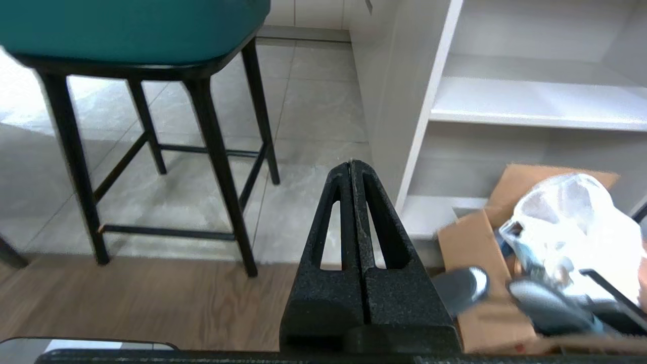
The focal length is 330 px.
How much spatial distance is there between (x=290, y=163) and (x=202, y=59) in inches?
28.15

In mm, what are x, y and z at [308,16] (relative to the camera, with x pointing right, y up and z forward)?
(-103, 1097, 2139)

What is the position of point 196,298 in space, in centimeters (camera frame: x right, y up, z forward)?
(-31.0, -28.2, 78.7)

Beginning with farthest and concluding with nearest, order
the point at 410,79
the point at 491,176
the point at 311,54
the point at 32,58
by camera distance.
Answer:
the point at 311,54
the point at 491,176
the point at 410,79
the point at 32,58

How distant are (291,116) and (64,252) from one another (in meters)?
0.949

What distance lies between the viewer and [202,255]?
34.73 inches

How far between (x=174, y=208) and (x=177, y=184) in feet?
0.385

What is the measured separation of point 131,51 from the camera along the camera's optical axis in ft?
1.531

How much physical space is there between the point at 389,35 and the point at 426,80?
1.285 ft

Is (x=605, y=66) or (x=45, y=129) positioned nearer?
(x=605, y=66)

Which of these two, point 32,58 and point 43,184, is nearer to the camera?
point 32,58

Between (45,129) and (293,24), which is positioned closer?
(45,129)

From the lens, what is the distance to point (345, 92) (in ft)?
5.468

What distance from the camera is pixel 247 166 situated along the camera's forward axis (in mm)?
1188

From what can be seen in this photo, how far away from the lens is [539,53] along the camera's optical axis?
2.782 feet

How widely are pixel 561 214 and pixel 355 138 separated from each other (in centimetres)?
82.7

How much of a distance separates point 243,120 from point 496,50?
3.269ft

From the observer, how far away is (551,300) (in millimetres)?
486

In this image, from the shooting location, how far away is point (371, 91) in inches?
45.31

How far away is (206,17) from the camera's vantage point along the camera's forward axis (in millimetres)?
467

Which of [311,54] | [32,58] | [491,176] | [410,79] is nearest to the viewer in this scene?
[32,58]

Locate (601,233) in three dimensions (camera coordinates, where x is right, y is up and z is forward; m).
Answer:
(0.519, -0.095, 0.599)

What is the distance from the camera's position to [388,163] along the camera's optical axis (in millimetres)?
840
